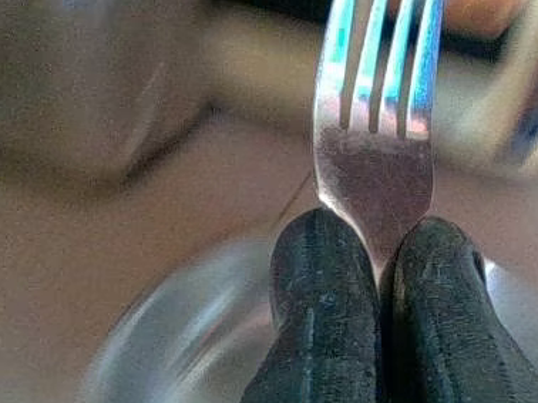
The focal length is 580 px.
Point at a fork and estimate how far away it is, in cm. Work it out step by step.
Pixel: (372, 158)
Opposite edges: (314, 88), (433, 96)
Apparent size = sqrt((433 - 314)^2 + (96 - 88)^2) = 119 px
Actual size ≈ 2.3 cm
Distance from the camera = focal length * actual size / apparent size = 580 * 2.3 / 119 = 11.2 cm
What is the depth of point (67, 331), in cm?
22.7
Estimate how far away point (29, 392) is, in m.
0.20
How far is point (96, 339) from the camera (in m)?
0.23
